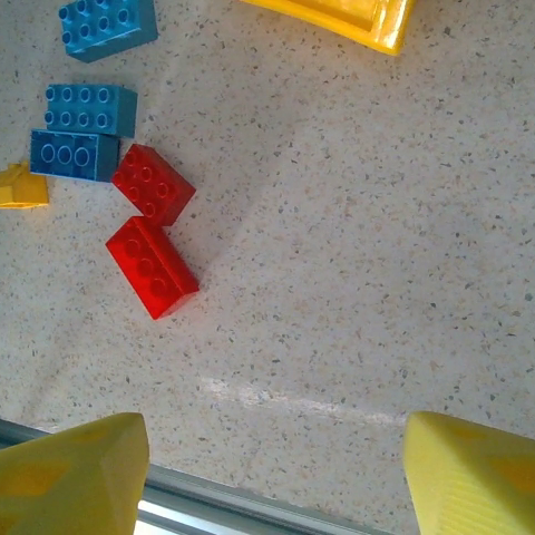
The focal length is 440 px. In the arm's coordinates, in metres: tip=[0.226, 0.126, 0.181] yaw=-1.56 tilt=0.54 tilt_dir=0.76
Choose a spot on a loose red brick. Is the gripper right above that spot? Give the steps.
Loose red brick: pixel (152, 184)
Where the gripper would land: (385, 309)
Gap right in the picture ≈ -0.143 m
Gap up in the picture ≈ 0.078 m
Picture right, in the arm's axes = (cos(yaw), sin(yaw)) = (cos(-1.56), sin(-1.56)) = (0.011, -1.000)
Picture up, in the arm's axes = (-sin(yaw), cos(yaw)) = (1.000, 0.011)
Move = gap right × picture right + gap up × picture up = -0.143 × (0.011, -1.000) + 0.078 × (1.000, 0.011) = (0.076, 0.144) m
New position = tip + move = (0.226, 0.126) + (0.076, 0.144) = (0.302, 0.270) m
Distance to move = √(0.076² + 0.144²) = 0.163 m
Lined up (within 0.02 m)? 0.163 ≥ 0.02, so no
